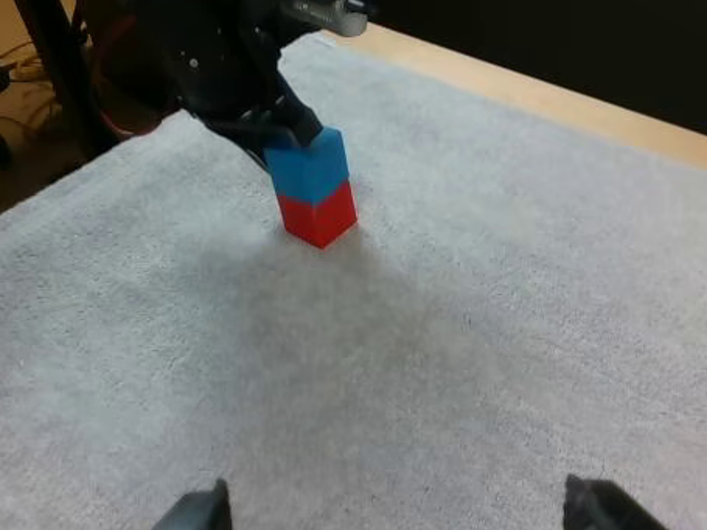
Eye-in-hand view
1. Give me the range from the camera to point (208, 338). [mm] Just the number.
620
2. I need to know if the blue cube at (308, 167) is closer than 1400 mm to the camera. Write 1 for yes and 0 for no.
1
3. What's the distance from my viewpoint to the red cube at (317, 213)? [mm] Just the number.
658
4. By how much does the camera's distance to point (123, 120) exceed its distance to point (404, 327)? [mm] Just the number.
1791
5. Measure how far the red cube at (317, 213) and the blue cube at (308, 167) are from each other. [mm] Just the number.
40
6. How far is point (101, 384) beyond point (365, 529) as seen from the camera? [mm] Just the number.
109
